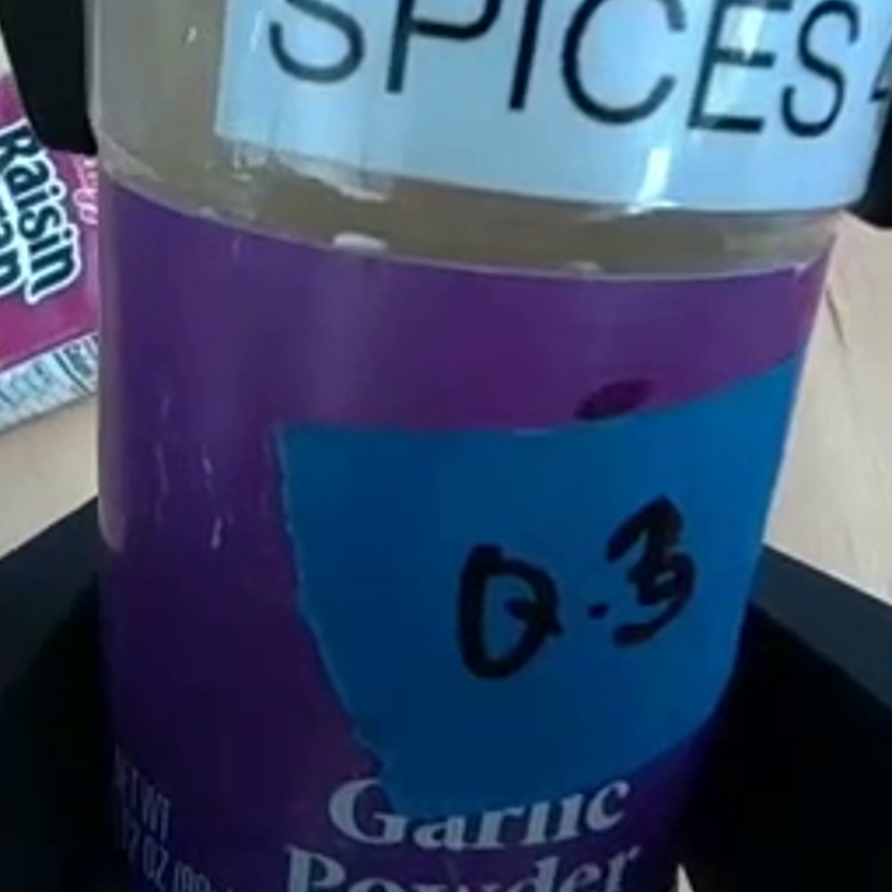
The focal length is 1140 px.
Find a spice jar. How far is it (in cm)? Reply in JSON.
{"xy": [452, 536], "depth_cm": 5.8}
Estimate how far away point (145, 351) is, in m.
0.063
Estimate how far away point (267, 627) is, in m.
0.062
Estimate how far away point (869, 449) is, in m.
0.274
